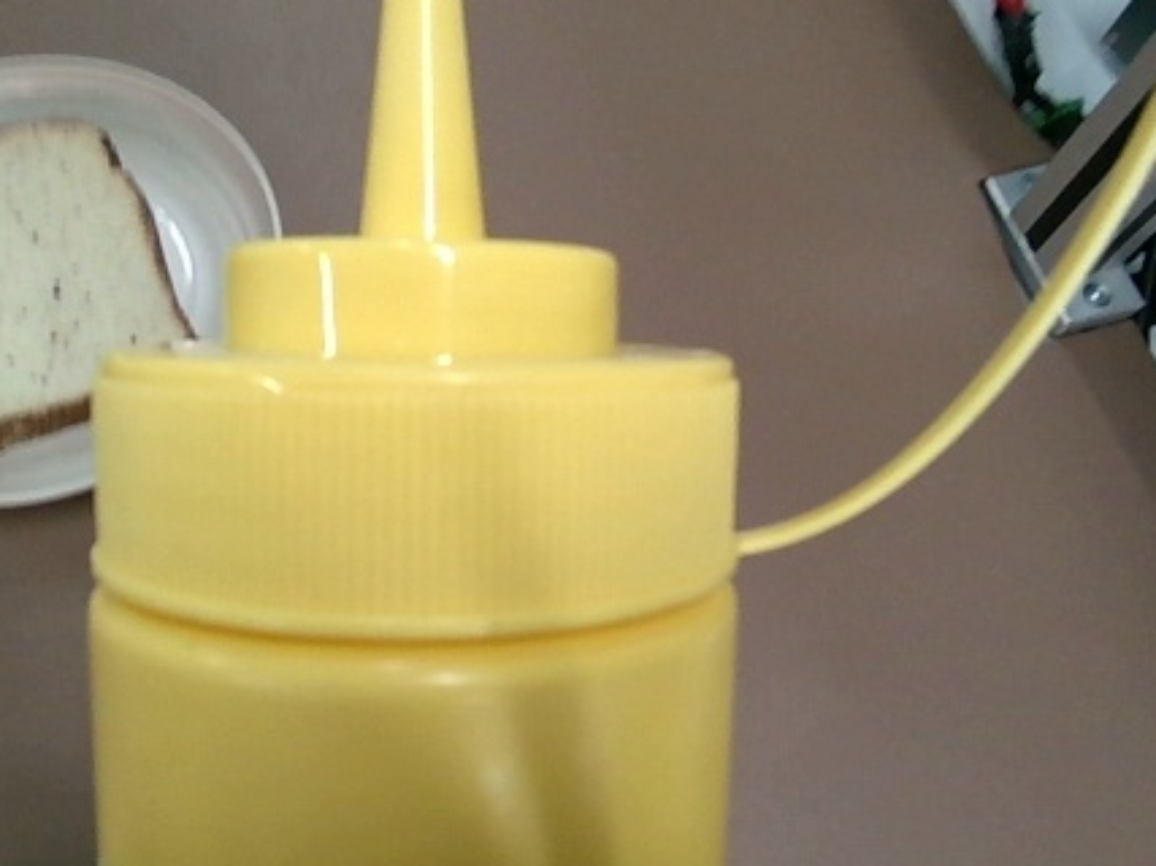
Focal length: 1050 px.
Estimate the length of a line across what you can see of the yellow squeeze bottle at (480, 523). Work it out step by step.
True size ≈ 5.0 cm
Opposite edges: (98, 523), (732, 523)
Size in the image = 732 - 98 = 634 px
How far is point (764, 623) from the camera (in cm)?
39.2
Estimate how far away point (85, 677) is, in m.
0.367
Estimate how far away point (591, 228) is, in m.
0.452
